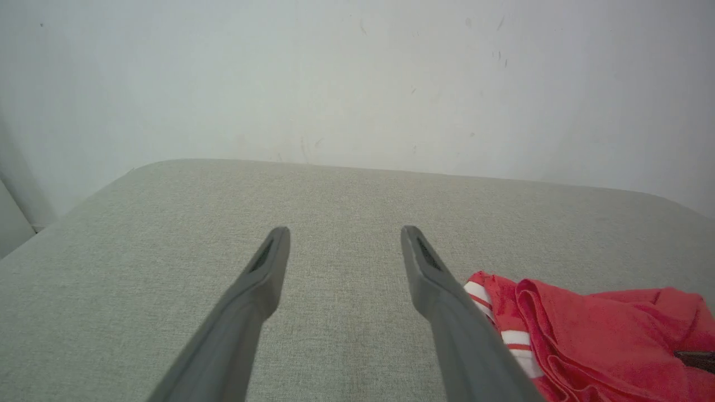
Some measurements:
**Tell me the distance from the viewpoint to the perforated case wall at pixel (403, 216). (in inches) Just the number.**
no perforated case wall in this image

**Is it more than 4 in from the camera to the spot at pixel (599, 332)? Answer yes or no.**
yes

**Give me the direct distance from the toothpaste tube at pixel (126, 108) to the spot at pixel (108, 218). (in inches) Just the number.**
no toothpaste tube in view

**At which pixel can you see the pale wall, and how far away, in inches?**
(358, 78), 22.1 in

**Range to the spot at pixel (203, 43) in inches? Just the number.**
20.6

